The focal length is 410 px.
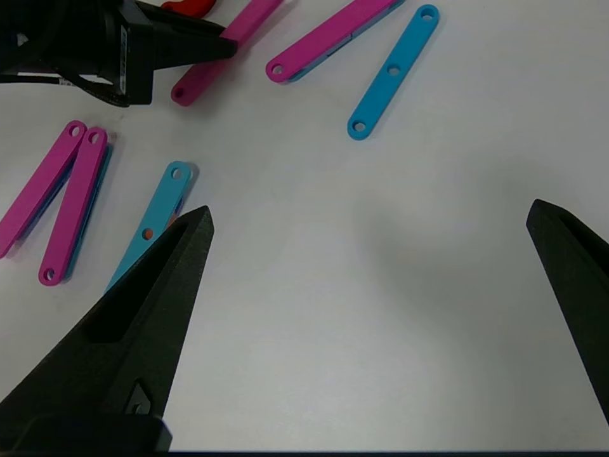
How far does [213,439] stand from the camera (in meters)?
0.284

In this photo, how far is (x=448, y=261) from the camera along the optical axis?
0.271 meters

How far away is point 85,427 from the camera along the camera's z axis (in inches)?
2.50

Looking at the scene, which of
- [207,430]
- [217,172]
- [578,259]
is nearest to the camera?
[578,259]

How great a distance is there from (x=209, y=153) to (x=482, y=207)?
0.208 m

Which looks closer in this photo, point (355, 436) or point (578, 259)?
point (578, 259)

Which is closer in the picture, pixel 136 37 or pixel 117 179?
pixel 136 37

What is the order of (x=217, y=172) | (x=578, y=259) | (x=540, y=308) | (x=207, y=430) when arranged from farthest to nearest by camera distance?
(x=217, y=172) > (x=207, y=430) > (x=540, y=308) > (x=578, y=259)

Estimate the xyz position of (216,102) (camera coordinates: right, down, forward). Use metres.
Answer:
(-0.070, -0.101, 0.339)

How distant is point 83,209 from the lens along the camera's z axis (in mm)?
336

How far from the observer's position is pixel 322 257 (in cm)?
29.2

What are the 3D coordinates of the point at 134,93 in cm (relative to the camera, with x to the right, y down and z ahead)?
(-10.5, -8.4, 26.8)

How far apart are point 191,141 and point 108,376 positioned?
11.28 inches

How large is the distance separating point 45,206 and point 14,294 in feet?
0.242

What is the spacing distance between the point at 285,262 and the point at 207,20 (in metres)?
0.201

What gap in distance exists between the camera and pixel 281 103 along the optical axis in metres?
0.325

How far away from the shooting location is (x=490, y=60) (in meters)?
0.294

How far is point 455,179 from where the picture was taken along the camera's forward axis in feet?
0.924

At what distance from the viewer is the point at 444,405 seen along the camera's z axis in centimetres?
25.3

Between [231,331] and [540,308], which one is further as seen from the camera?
[231,331]

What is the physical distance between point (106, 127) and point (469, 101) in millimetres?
292

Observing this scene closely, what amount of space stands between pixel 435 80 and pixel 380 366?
0.209 metres

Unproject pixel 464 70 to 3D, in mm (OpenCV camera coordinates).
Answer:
(118, -116, 297)
